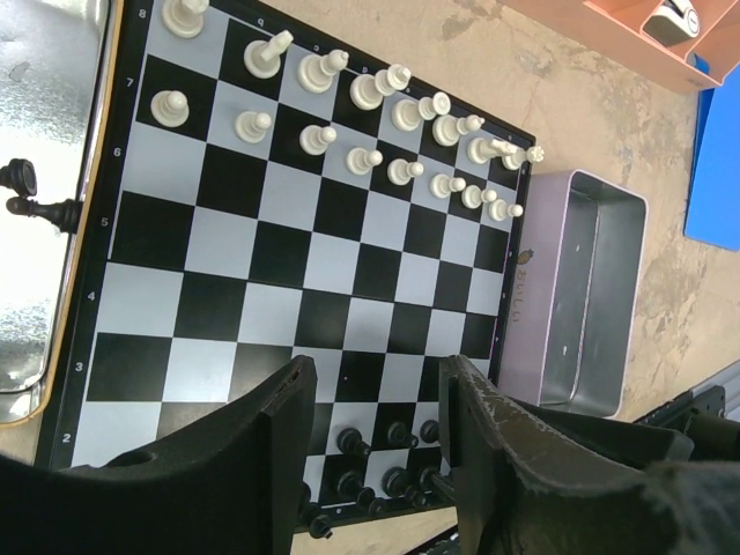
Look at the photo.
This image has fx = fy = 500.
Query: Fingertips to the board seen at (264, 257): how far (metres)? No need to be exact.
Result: 0.14 m
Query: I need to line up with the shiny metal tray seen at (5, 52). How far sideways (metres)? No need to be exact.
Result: 0.16 m left
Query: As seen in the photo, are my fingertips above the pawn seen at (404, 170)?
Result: no
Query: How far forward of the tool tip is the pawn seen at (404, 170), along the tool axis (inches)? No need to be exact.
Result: 7 in
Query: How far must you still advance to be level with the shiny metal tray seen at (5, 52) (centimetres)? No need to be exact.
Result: 13 cm
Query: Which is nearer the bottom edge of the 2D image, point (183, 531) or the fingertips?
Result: point (183, 531)
